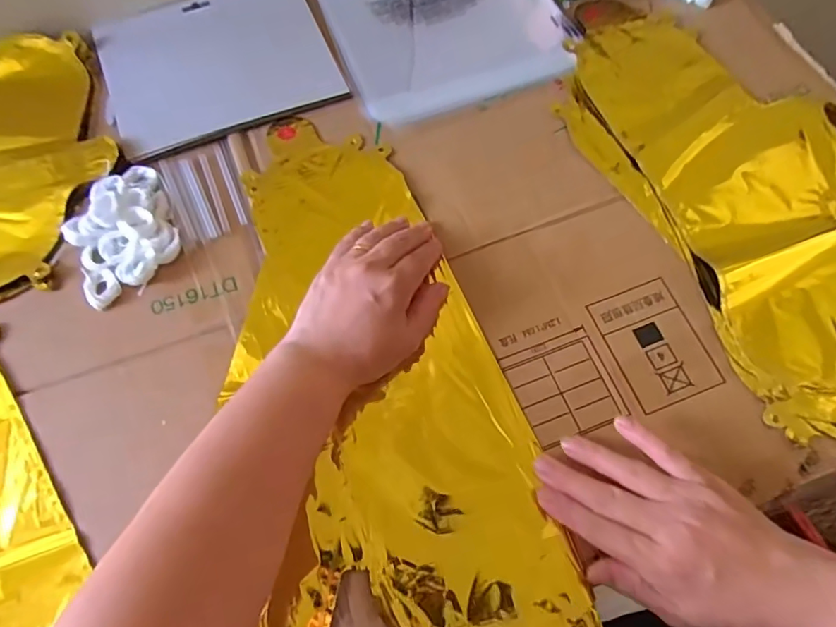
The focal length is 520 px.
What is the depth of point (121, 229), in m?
0.381
